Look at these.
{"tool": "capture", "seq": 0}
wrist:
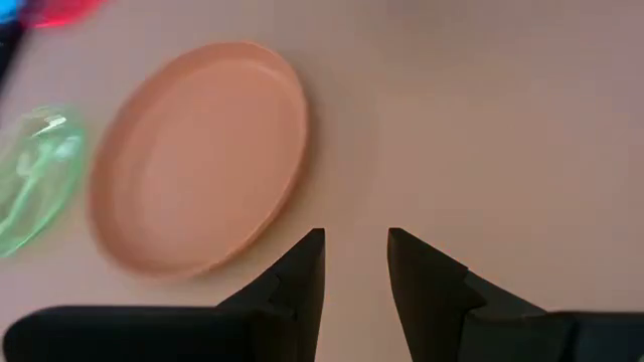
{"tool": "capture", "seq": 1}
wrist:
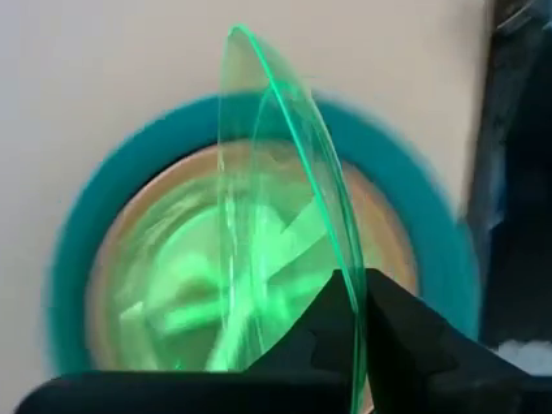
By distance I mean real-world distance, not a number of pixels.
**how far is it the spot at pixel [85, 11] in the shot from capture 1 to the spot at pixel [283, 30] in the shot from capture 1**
About 14.1 centimetres, straight-line.

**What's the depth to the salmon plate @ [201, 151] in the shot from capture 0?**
The depth is 25.7 centimetres.

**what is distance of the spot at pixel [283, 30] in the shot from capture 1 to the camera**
It's roughly 33.2 centimetres from the lens.

